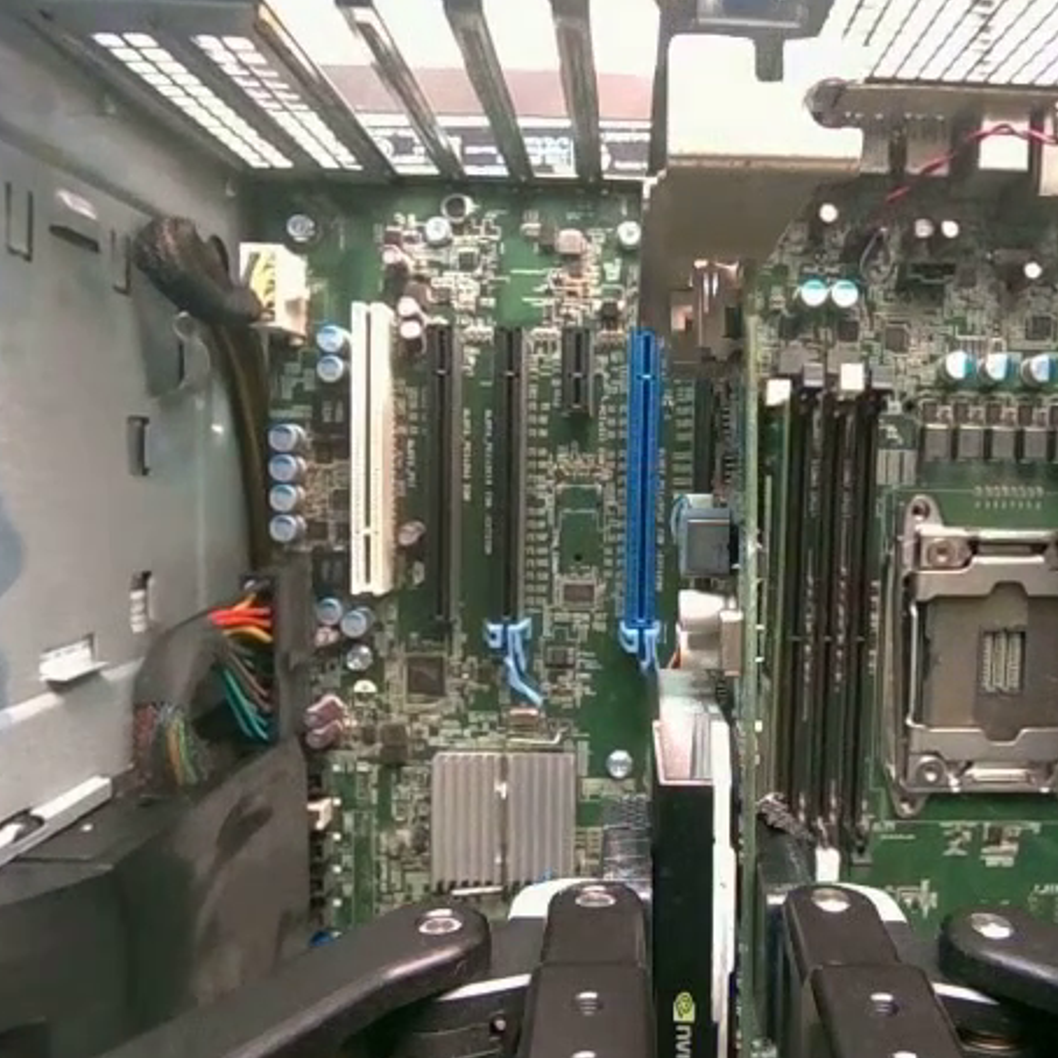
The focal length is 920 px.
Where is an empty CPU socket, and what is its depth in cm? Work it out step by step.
Pixel: (1007, 649)
Edges: (995, 792), (1006, 529)
Size in the image = sqrt((1006 - 995)**2 + (792 - 529)**2) = 263 px
Actual size ~ 8.4 cm
Depth = focal length * actual size / size in the image = 920 * 8.4 / 263 = 29.4 cm
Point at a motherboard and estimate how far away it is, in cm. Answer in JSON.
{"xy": [574, 532], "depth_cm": 28.7}
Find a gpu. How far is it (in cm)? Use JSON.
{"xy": [686, 1024], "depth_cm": 11.6}
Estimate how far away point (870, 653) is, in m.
0.290
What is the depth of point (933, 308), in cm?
28.5
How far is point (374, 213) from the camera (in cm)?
27.8
